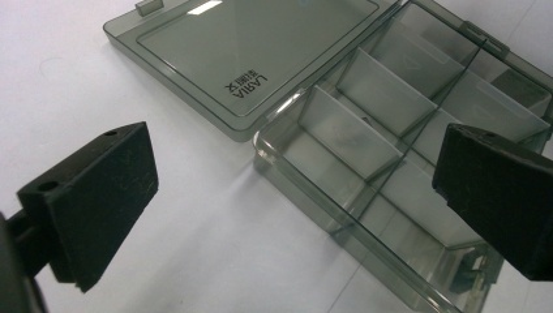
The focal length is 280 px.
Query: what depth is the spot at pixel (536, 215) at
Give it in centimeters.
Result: Depth: 6.1 centimeters.
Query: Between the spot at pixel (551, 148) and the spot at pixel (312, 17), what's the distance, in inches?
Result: Around 9.0 inches.
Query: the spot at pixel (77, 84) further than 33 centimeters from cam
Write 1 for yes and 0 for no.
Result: 0
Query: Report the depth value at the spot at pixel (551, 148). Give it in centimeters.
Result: The camera is 23.4 centimeters from the spot at pixel (551, 148).
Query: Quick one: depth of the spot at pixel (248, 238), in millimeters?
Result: Close to 161 millimeters.
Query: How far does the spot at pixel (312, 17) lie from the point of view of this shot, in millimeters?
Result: It's about 251 millimeters away.
